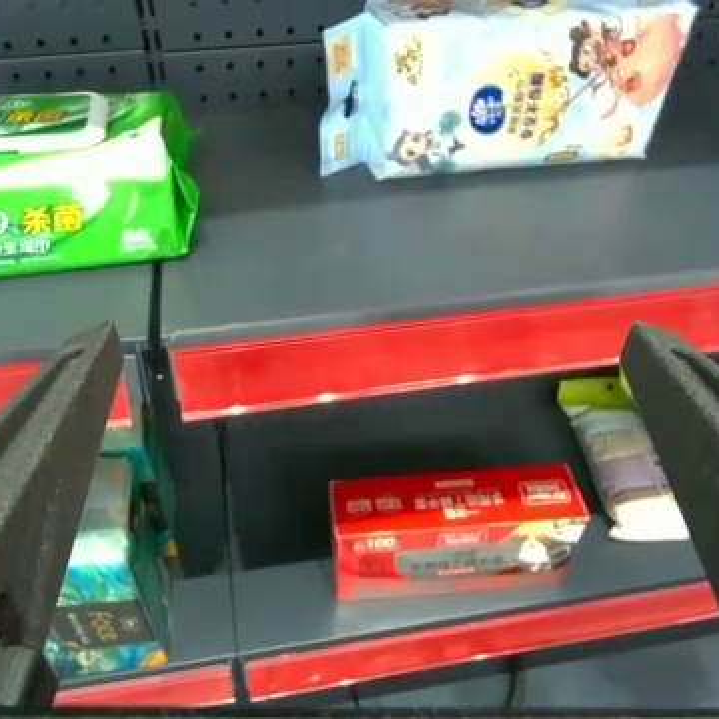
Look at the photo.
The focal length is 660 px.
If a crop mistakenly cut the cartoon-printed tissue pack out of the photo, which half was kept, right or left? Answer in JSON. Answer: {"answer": "left"}
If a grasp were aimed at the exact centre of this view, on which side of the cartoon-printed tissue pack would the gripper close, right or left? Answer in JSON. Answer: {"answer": "left"}
